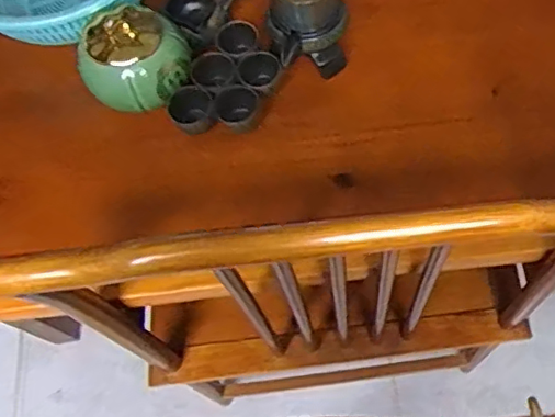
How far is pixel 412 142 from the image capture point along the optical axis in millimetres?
801

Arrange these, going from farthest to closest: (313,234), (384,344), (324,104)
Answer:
(384,344) → (324,104) → (313,234)

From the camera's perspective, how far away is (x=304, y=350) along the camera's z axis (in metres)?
1.012

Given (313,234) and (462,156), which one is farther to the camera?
(462,156)

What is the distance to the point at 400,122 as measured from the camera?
81.2 centimetres

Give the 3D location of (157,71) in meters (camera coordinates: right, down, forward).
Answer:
(-0.147, -0.175, 0.826)

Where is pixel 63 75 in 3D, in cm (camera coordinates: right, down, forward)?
(-31.4, -20.3, 100.2)

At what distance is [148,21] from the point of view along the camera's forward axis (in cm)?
81.0

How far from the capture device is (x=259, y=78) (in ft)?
2.801

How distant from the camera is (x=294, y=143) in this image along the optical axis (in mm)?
812

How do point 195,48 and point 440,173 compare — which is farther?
point 195,48

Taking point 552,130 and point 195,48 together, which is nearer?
point 552,130

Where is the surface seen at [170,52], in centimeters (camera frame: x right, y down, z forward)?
(-13.3, -20.4, 83.6)

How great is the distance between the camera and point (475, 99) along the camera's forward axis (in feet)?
2.661

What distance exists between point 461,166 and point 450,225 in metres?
0.293

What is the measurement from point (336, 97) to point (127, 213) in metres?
0.315

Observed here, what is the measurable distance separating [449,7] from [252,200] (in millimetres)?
410

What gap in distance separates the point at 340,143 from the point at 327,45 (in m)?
0.132

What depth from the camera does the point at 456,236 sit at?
1.694ft

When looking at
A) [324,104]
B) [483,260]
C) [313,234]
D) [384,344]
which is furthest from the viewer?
[384,344]

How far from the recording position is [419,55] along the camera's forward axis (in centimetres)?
85.5

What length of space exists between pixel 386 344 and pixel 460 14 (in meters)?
0.519

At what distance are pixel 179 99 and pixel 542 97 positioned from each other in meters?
0.482
